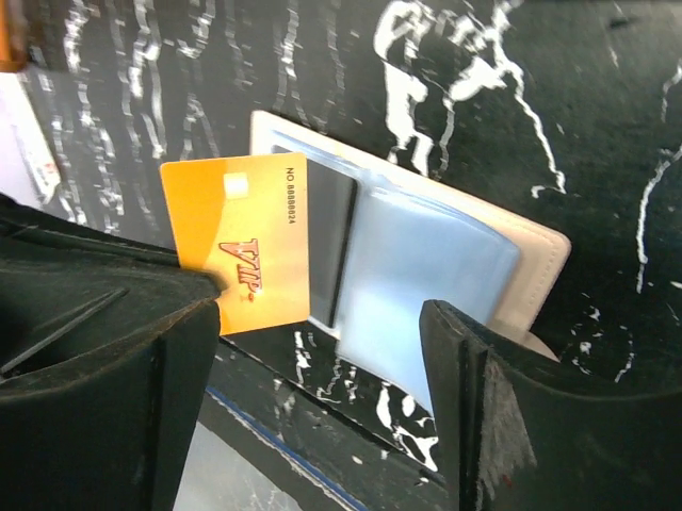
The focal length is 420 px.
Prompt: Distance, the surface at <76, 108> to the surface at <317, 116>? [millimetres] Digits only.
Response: 300

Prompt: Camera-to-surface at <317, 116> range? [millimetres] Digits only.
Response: 193

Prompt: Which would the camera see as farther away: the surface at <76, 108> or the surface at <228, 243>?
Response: surface at <76, 108>

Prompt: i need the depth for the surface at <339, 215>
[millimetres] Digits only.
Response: 192

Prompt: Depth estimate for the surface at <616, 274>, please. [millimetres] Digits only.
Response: 133

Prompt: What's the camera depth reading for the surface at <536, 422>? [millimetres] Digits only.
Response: 67

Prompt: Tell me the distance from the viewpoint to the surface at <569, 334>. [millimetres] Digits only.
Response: 149

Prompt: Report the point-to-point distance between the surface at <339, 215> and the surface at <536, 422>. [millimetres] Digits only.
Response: 138

